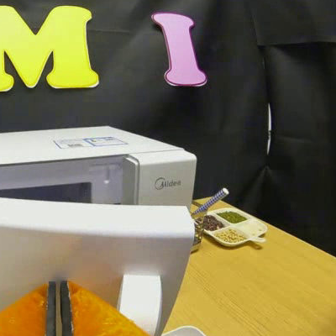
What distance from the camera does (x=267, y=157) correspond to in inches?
39.04

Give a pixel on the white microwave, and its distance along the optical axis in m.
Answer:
(34, 155), 0.242 m

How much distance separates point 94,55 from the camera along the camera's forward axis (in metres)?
0.655

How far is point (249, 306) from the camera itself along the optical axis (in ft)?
1.126

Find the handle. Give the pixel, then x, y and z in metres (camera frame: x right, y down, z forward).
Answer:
[141,301], at (-0.007, 0.074, 0.118)

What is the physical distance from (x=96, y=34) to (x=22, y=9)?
0.716 ft

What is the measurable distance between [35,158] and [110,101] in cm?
51.6

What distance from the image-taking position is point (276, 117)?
3.023ft

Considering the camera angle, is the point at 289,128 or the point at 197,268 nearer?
the point at 197,268

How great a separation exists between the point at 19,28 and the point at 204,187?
787mm

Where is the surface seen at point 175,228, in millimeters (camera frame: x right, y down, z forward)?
(5, 34, 132)

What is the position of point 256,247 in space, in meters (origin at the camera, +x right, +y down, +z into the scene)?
(0.195, 0.176, 0.514)

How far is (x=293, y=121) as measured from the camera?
911 mm

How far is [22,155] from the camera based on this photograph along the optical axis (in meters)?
0.238

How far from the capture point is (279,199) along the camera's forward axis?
38.45 inches

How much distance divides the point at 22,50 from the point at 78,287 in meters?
0.654

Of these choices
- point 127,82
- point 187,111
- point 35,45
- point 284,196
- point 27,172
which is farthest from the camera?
point 284,196

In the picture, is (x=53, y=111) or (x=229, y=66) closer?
(x=53, y=111)

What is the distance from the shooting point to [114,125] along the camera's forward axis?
71.7cm

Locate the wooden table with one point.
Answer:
(287,297)
